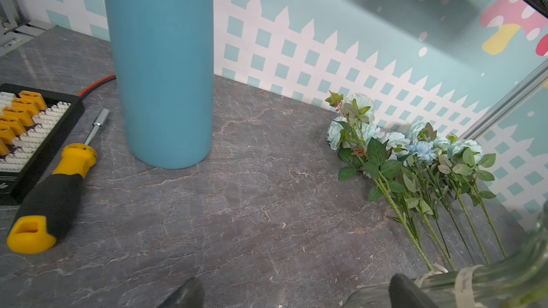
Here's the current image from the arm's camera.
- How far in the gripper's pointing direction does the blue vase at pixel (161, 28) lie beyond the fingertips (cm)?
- 12.9 cm
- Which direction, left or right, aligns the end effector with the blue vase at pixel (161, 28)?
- Left
